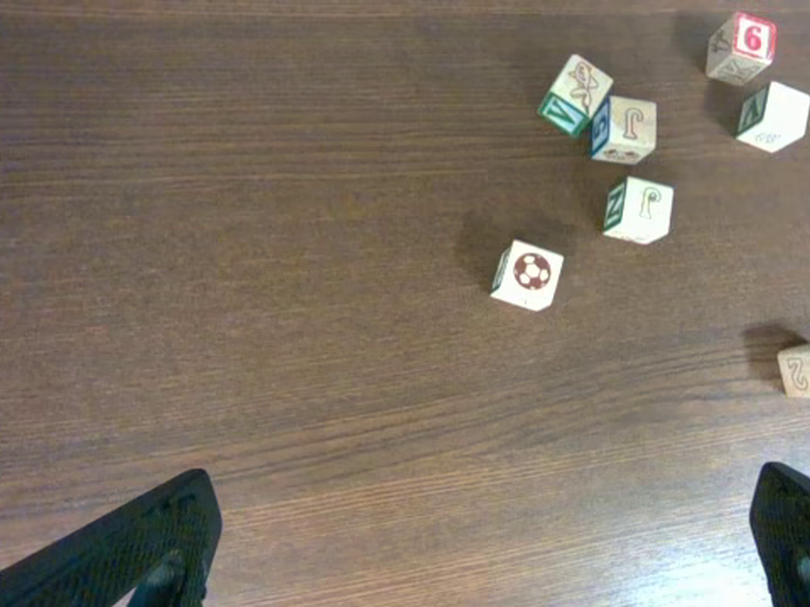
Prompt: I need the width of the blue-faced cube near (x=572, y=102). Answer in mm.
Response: I'd put it at 29 millimeters.

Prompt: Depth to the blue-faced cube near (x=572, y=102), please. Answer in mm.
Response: The depth is 325 millimeters.

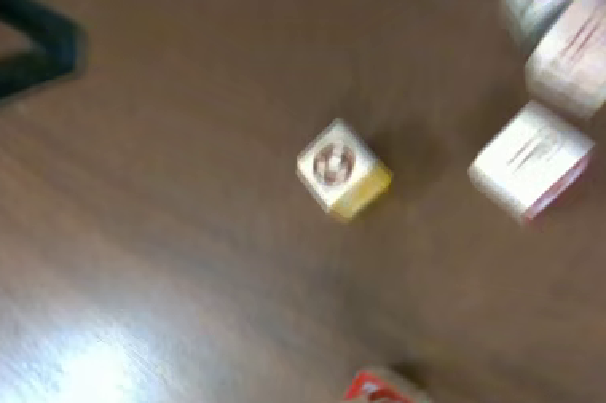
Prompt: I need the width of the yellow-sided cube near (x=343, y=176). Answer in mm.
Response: I'd put it at 42 millimeters.

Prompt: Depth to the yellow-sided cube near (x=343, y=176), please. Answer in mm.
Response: The depth is 248 millimeters.

